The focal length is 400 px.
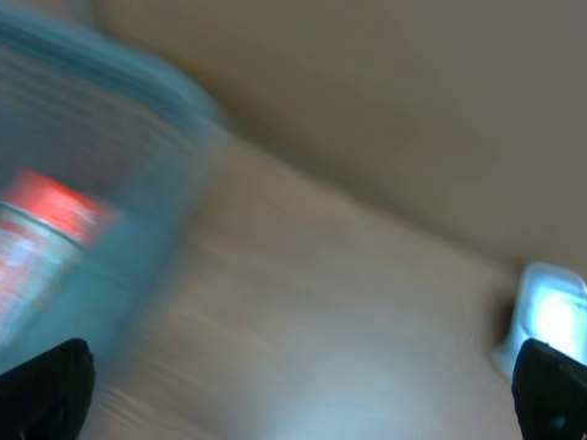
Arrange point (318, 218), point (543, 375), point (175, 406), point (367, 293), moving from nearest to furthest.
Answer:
point (543, 375), point (175, 406), point (367, 293), point (318, 218)

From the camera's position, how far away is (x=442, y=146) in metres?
0.486

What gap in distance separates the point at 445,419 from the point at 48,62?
0.584 meters

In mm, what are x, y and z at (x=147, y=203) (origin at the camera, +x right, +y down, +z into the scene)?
(-201, -23, 549)

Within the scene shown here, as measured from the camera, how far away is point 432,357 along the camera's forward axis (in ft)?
1.745

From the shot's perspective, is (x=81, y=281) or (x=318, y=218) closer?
(x=81, y=281)

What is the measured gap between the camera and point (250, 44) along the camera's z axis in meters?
0.502

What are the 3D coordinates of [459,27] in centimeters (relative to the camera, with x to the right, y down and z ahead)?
(15.5, -18.0, 36.8)

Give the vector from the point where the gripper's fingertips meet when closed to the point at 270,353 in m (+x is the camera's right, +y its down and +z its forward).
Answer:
(-0.029, 0.137, 0.412)

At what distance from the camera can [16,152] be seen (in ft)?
1.467

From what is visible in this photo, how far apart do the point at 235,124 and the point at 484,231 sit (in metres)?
0.414

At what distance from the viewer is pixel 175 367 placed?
485 mm

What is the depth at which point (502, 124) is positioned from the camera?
42.6cm

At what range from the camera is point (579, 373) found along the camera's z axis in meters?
0.073

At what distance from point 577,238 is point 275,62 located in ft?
1.462

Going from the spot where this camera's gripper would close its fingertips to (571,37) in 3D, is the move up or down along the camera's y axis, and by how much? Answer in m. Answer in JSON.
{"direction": "up", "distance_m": 0.190}

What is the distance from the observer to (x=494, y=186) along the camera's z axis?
1.628 feet

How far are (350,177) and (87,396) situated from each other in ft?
1.800

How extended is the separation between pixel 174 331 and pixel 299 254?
0.653 ft

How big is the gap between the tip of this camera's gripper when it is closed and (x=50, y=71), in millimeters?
379

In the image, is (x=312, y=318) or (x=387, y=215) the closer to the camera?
(x=312, y=318)

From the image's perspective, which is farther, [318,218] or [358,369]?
[318,218]

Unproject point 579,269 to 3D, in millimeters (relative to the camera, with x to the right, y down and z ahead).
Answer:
(393, 68, 537)

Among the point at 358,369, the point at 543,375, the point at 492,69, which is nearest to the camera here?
the point at 543,375

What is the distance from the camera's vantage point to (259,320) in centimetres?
52.7

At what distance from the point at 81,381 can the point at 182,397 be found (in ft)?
1.403

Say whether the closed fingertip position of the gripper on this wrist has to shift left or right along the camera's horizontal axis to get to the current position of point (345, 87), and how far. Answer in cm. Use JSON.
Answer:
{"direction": "right", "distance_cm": 6.4}
